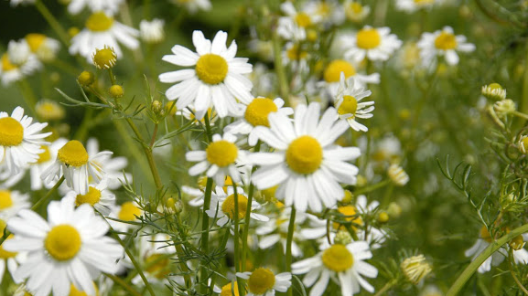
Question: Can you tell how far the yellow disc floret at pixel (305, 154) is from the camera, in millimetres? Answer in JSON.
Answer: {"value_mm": 185}

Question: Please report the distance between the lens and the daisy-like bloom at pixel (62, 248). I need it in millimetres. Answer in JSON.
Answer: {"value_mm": 179}

